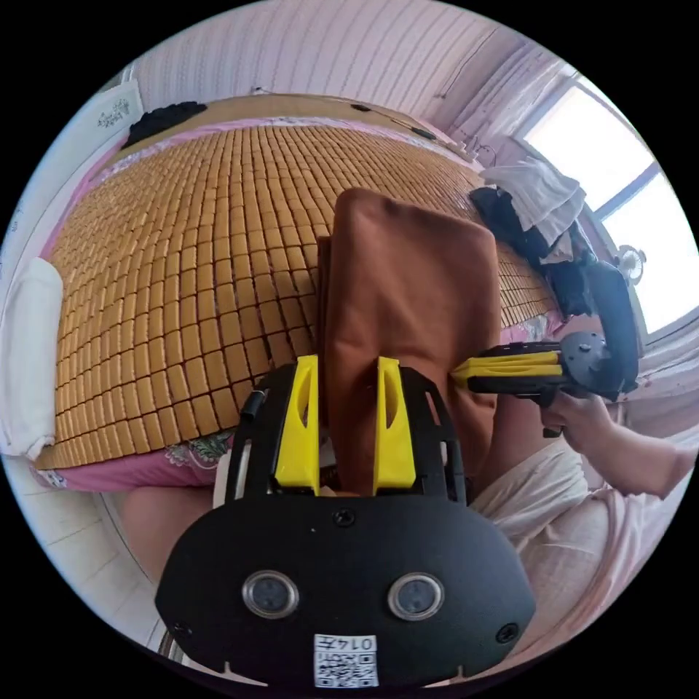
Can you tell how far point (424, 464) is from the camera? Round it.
6 centimetres
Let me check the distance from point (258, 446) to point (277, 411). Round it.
2 centimetres
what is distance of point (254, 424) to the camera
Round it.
8 centimetres
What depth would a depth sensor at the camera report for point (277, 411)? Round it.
8 centimetres
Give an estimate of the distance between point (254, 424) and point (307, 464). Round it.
3 centimetres
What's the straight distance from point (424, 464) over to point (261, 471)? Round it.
6 centimetres
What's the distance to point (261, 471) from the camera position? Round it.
6 centimetres
